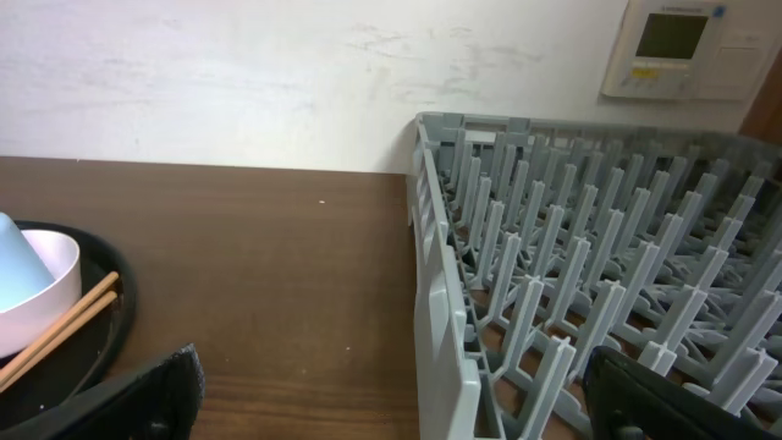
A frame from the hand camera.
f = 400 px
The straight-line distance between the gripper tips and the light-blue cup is 333 mm.
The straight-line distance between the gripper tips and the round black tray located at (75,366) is 301 mm.
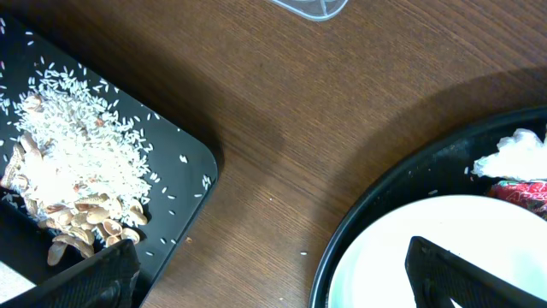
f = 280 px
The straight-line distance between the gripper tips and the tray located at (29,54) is 289 mm.
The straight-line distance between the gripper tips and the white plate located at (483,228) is 206 mm.
